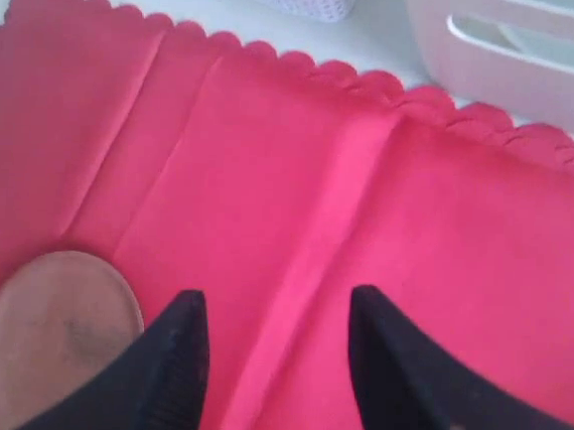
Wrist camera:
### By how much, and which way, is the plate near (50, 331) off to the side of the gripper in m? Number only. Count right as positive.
-0.167

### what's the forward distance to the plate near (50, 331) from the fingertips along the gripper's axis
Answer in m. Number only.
0.219

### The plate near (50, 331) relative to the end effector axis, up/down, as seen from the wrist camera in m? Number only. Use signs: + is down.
0.163

